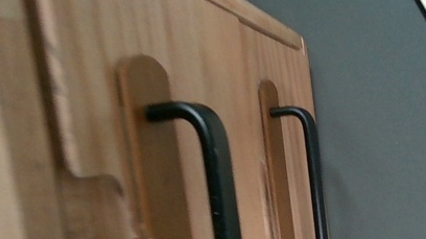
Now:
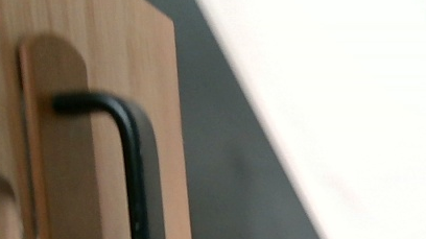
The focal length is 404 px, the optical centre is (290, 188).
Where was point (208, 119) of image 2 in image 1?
[401, 78]
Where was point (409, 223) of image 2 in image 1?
out of view
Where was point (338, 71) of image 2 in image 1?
out of view
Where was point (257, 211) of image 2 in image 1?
out of view
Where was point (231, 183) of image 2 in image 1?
out of view
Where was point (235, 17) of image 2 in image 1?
out of view
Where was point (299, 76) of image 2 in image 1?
out of view
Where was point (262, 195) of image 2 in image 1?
out of view
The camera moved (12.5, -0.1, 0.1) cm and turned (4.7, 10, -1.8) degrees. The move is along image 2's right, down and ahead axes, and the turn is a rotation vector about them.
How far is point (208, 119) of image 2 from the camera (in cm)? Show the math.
Same point in image 1: (401, 78)
Lens distortion: small
With the camera's turn undone = (401, 78) rotated by (-4.7, -10, 1.8) degrees = (329, 118)
Shift in x = 329 − 208 = 121 px
Pixels from centre = 329 − 290 = 39 px
Depth = (focal length × move right − pixels from centre × move ahead) ÷ shift = (404 × 12.5 − 39 × 0.1) ÷ 121 = (5050 − 3.9) ÷ 121 = 5046.1 ÷ 121 = 41.7 cm
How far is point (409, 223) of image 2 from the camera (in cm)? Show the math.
Same point in image 1: out of view, so can't triangulate
Depth by eye ≈ 38.1 cm
